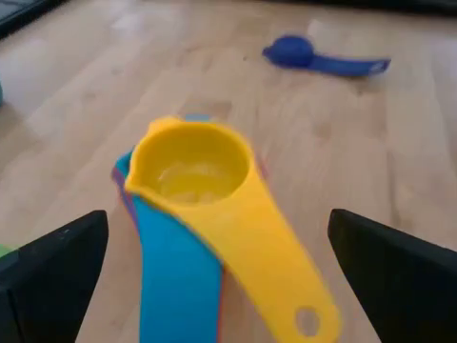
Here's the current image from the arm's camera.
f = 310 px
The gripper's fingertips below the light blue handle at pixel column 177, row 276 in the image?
no

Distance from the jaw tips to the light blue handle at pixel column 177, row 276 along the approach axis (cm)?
1 cm

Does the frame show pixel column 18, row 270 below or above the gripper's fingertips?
below

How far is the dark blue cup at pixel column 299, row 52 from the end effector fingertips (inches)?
12 in

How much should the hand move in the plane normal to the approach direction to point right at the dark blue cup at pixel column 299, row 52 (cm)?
right by 11 cm, up by 7 cm

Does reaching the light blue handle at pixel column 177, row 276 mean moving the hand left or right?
left

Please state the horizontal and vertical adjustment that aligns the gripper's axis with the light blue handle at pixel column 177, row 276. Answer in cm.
left by 1 cm, down by 3 cm

